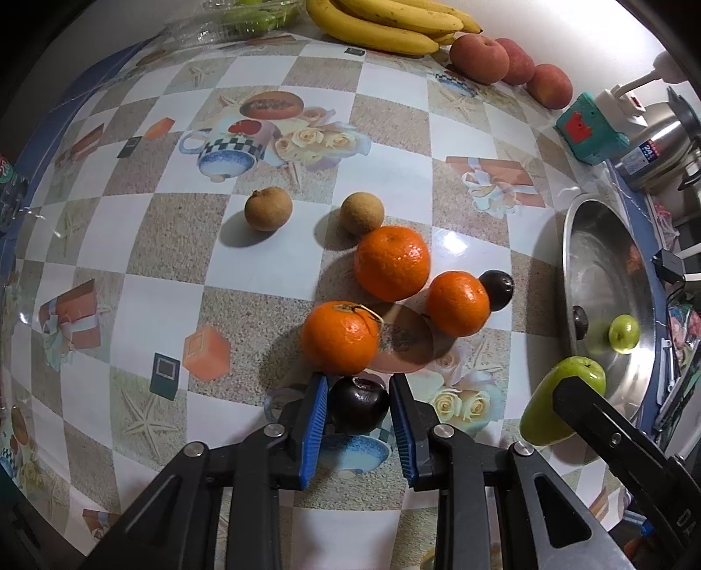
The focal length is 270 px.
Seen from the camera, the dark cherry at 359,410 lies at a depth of 4.5in.
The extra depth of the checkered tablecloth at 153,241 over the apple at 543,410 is 1.5in.
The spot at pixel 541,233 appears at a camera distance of 7.3in.
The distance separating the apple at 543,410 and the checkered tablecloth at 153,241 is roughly 9.5in.
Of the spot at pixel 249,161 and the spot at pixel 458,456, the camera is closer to the spot at pixel 458,456.
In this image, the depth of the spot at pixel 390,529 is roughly 5.1in.
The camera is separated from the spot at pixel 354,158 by 6.5in.
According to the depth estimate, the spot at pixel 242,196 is 5.9in from the camera.
